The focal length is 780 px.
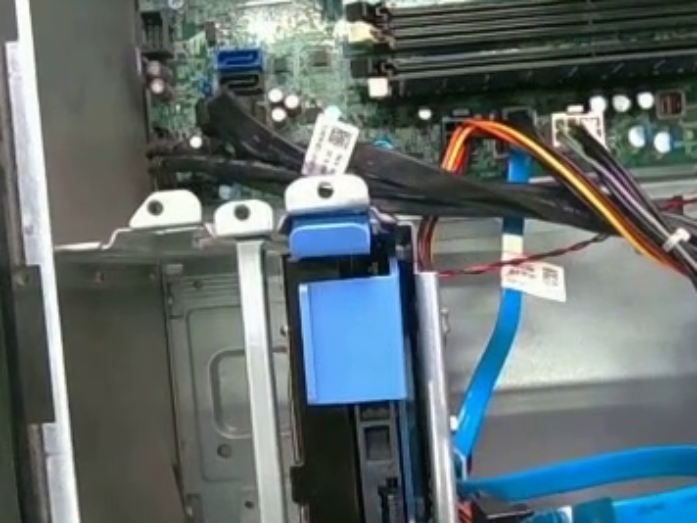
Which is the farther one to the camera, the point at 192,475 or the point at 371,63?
the point at 192,475

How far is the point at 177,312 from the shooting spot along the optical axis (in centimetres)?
32.0

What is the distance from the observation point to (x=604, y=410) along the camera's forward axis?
317 millimetres

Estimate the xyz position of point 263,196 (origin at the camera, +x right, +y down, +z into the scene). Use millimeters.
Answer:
(-32, -24, 300)

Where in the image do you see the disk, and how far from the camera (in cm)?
(353, 333), 16.4 cm

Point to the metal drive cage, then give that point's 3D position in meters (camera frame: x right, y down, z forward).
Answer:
(198, 410), at (-0.062, 0.062, 0.320)

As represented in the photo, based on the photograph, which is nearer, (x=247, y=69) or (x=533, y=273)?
(x=533, y=273)

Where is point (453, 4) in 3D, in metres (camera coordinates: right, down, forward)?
(0.040, -0.098, 0.300)

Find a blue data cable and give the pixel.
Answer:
(605, 506)

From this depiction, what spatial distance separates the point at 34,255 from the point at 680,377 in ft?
0.85

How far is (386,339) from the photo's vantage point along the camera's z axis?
0.538 ft

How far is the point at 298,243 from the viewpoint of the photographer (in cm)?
16.0

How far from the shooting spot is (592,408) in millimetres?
318

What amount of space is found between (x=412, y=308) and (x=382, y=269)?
1.2 cm

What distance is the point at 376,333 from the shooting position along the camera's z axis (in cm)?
16.4

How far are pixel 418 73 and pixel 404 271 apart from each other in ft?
0.45

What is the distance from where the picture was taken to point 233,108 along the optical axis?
25.6cm

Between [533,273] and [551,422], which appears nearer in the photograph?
[533,273]

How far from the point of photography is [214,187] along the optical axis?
297mm

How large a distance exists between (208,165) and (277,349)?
0.351 feet
